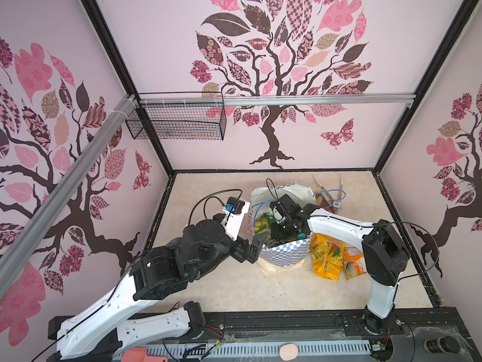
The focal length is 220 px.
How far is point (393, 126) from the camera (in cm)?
108.1
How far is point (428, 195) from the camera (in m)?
0.830
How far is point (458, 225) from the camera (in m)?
0.775
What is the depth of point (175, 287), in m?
0.395
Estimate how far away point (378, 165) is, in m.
1.227
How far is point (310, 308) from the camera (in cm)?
80.3
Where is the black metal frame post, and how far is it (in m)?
(113, 48), 0.768 m
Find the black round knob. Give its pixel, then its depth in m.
(448, 343), 0.637 m
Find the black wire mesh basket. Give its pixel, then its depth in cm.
(182, 114), 95.7 cm
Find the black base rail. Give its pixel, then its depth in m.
(400, 343), 0.726 m
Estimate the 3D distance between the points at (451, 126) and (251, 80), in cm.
76.6
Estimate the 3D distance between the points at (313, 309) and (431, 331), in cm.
39.7
